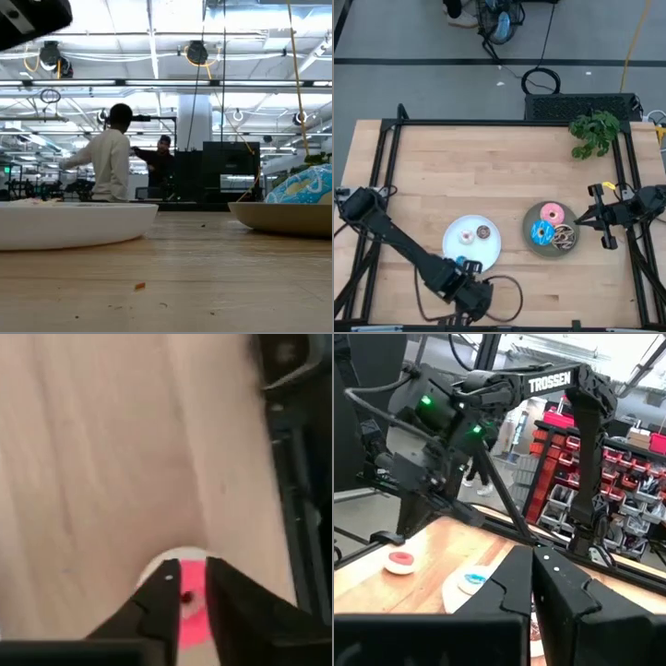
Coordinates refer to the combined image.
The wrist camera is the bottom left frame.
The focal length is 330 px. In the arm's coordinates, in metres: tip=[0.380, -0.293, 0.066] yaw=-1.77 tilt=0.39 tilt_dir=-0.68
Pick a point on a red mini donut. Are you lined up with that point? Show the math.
Red mini donut: pixel (189, 615)
Spot straight below the gripper: (153, 543)
Offset right in the image: about 0.017 m
Offset up in the image: about -0.036 m
Image right, in the arm's axes = (cos(yaw), sin(yaw)) = (cos(-1.77), sin(-1.77)) = (-0.198, -0.980)
Image up, in the arm's axes = (-sin(yaw), cos(yaw)) = (0.980, -0.198)
Move = offset right * image right + offset up * image up = 0.017 * (-0.198, -0.980) + (-0.036) * (0.980, -0.198) = (-0.039, -0.010) m
Target = tip + move = (0.380, -0.293) + (-0.039, -0.010) = (0.341, -0.303) m
Distance to move = sqrt((-0.039)^2 + (-0.010)^2) = 0.040 m
Lined up (within 0.02 m)? 0.040 >= 0.02, so no
